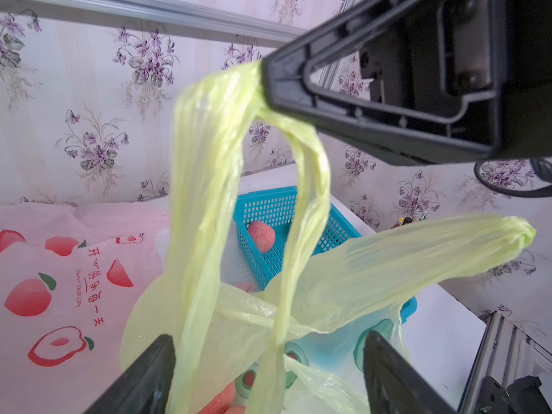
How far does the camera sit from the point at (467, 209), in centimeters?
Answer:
~66.8 centimeters
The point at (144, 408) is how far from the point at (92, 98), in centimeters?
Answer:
~52.7 centimeters
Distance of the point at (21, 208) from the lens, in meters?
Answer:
~0.434 meters
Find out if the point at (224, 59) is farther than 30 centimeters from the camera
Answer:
Yes
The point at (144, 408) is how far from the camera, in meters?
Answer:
~0.074 meters
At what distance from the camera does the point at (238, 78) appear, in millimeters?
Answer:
~78 millimeters
